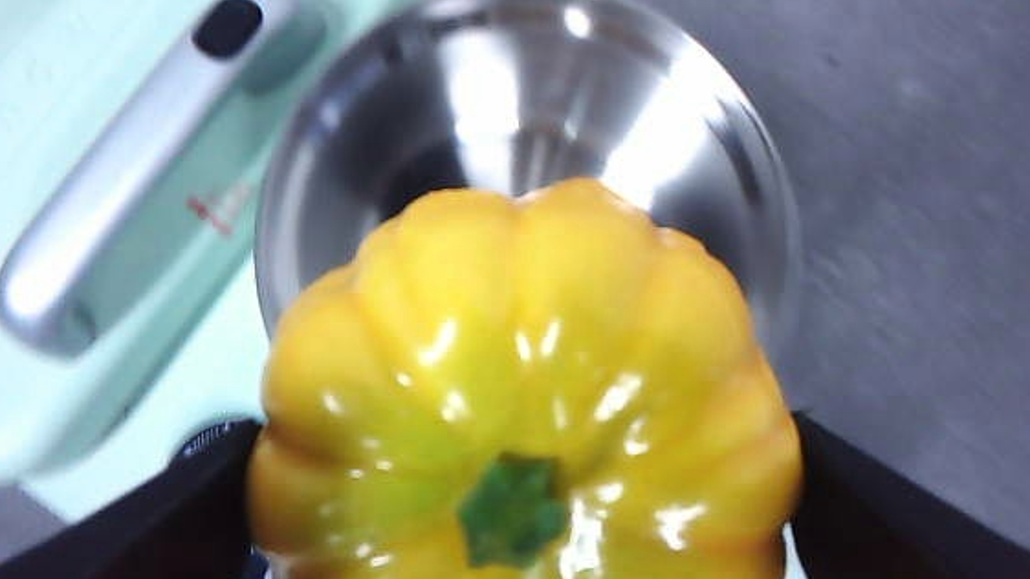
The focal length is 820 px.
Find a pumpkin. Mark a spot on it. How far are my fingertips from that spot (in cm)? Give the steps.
Where the fingertips would meet: pixel (526, 444), depth ≈ 12.3 cm
Pumpkin: pixel (525, 517), depth ≈ 8.9 cm
Ahead = object depth - fingertip depth = 8.9 - 12.3 = -3.4 cm
Right of the fingertips ≈ 0.0 cm
Down from the fingertips ≈ 0.0 cm
Straight-line distance = sqrt(ahead^2 + right^2 + down^2) = sqrt((-3.4)^2 + 0.0^2 + 0.0^2) = 3.4 cm
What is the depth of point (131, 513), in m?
0.09
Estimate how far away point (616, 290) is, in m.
0.10
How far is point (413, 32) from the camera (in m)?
0.25
